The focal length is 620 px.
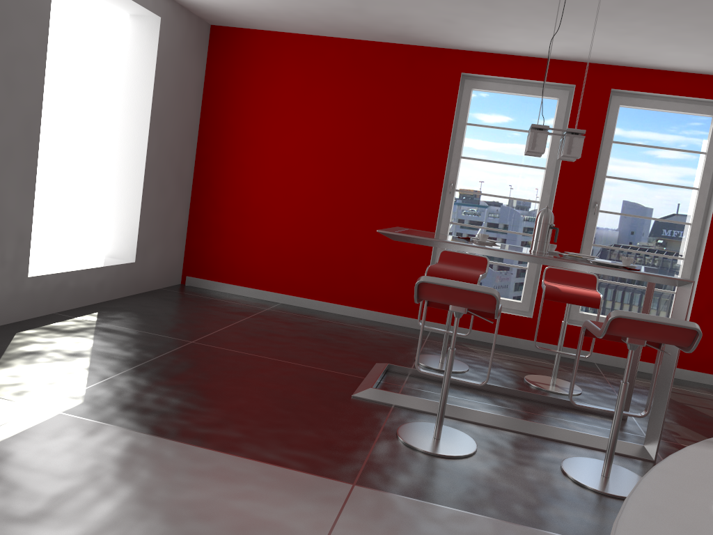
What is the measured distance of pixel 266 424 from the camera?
3.06 metres

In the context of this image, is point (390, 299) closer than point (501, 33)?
No

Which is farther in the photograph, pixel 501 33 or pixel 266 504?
pixel 501 33

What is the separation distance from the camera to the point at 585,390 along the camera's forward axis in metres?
4.59

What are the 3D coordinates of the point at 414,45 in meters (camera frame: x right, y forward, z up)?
(0.53, 5.67, 2.04)

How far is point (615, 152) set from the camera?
18.1 feet

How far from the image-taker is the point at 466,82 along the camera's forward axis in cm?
571

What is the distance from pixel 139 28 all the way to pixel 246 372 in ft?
10.7

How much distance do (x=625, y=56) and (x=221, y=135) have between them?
12.2ft

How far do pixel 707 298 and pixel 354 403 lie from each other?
3.57 metres

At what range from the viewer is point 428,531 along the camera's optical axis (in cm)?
229

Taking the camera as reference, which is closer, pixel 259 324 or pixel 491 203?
pixel 259 324

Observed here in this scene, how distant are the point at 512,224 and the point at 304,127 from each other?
218 centimetres

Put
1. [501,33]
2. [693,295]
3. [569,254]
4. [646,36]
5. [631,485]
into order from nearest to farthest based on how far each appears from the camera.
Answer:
[631,485] → [569,254] → [646,36] → [501,33] → [693,295]

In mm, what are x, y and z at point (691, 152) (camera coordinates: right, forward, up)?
(2912, 5375, 1003)

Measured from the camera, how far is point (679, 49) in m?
4.62

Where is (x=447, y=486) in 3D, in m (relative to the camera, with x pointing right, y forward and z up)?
(0.39, 2.68, -0.95)

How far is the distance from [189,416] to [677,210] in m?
4.55

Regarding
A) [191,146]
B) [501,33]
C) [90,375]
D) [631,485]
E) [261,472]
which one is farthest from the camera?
[191,146]

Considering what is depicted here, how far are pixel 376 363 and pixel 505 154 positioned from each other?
250cm

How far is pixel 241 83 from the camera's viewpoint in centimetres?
605

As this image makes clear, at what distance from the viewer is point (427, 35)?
527 centimetres

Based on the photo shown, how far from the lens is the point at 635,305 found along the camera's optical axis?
5584 millimetres
